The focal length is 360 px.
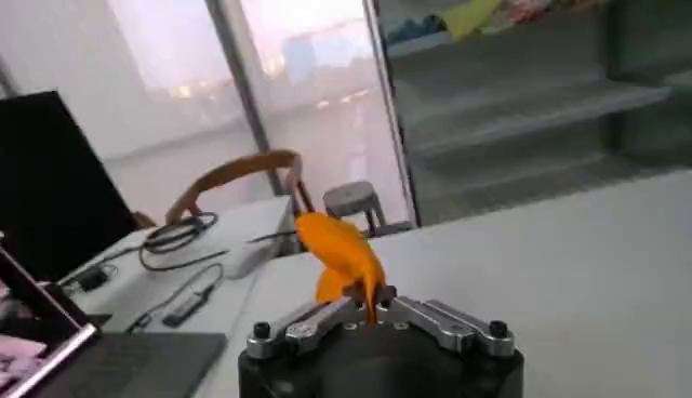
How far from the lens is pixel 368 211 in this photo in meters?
1.80

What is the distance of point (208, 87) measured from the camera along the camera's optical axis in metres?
1.85

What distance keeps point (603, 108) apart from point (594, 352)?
3.820 ft

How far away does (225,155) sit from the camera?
6.564 ft

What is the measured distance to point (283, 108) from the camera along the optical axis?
1.86m

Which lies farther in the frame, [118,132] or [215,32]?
[118,132]

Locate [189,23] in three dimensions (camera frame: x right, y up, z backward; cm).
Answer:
(-76.6, 87.5, -172.0)

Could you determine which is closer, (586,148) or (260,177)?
(586,148)

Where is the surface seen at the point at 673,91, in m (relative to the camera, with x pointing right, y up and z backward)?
(1.110, 0.382, -1.209)

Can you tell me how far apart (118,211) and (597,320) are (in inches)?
35.43

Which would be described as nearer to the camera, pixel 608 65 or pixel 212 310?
pixel 212 310

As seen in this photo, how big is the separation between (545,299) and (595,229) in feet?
0.58

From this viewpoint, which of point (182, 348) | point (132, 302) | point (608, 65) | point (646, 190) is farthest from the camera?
point (608, 65)

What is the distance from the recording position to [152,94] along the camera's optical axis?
1.87 meters

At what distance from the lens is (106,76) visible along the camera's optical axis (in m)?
1.84

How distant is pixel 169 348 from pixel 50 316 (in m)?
0.22

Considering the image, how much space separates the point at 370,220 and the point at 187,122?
1.12m

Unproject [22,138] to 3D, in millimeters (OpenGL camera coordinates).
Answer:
(-588, 117, -641)

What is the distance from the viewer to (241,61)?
1.77 metres

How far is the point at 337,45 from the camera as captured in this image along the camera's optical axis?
1.71 meters

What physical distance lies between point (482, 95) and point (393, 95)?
2.063 ft

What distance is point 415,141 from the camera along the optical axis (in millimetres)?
1403

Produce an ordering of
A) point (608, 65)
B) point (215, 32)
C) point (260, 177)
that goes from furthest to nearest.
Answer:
point (260, 177) > point (215, 32) > point (608, 65)
